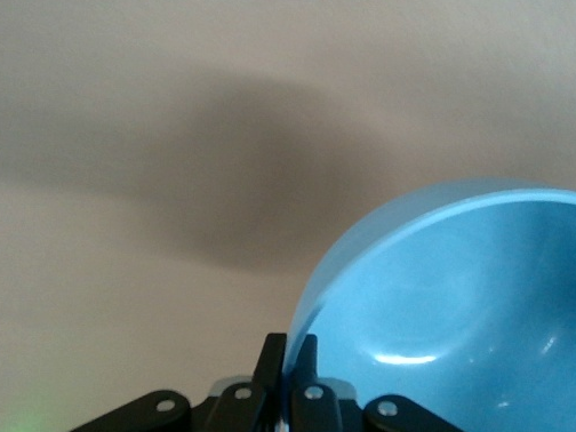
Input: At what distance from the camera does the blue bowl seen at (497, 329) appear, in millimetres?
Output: 190 mm
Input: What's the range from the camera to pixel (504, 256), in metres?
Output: 0.177 m
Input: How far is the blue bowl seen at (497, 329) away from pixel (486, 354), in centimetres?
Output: 1.2 cm
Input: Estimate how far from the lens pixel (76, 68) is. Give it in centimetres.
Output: 26.3 cm
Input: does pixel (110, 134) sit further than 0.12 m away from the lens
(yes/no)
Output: yes
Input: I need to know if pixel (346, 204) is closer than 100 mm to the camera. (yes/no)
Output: no
